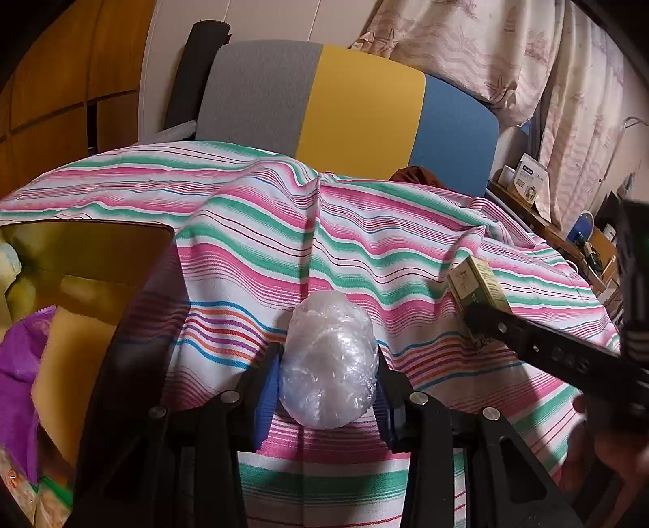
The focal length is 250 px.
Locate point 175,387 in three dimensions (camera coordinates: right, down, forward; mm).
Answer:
(-70, 49, 97)

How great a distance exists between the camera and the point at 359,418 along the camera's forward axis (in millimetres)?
106

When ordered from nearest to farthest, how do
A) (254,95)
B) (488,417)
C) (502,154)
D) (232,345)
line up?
1. (488,417)
2. (232,345)
3. (254,95)
4. (502,154)

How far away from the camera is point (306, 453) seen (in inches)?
3.53

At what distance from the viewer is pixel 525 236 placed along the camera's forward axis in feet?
1.500

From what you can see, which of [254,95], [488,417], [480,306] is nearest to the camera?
[488,417]

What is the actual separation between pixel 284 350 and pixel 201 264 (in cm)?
8.0

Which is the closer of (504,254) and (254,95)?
(504,254)

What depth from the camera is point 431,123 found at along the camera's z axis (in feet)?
2.209

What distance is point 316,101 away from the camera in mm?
639

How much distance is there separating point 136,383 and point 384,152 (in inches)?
33.85

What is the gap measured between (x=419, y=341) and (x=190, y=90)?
1070 millimetres

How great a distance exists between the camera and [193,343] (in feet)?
0.380

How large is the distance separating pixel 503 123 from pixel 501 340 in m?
1.204

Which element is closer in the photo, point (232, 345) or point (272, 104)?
point (232, 345)

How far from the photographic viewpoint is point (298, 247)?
0.619 feet

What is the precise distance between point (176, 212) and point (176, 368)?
0.164 m

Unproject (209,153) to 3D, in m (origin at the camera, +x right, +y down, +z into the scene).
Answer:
(-0.162, -0.188, 0.296)

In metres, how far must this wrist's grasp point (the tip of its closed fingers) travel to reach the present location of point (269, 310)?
0.036

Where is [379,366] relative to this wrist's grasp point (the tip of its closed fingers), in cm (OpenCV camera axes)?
(2.5, 0.2, -2.6)

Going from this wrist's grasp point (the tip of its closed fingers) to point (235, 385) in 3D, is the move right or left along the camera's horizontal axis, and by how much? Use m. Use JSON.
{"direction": "left", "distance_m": 0.042}

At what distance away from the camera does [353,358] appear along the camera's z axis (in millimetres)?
100

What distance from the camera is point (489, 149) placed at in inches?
28.16

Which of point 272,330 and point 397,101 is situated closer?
point 272,330

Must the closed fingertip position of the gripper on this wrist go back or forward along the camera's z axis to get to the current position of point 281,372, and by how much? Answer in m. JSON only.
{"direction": "back", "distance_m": 0.026}

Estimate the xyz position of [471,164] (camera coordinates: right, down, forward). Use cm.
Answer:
(56.6, -45.4, 74.5)

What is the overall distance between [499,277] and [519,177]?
105.9cm
